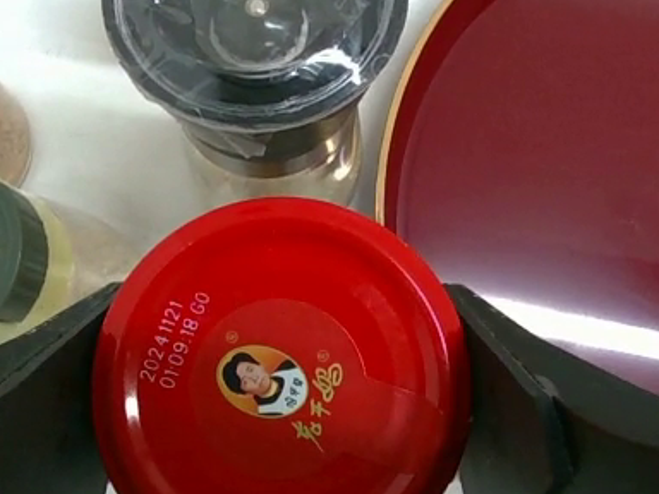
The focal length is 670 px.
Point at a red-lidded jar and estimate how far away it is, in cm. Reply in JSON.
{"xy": [282, 361], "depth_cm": 10.5}
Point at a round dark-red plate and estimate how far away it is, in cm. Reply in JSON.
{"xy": [625, 143], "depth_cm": 26.6}
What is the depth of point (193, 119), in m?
0.13
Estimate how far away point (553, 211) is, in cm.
25.8
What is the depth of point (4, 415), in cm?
8.1
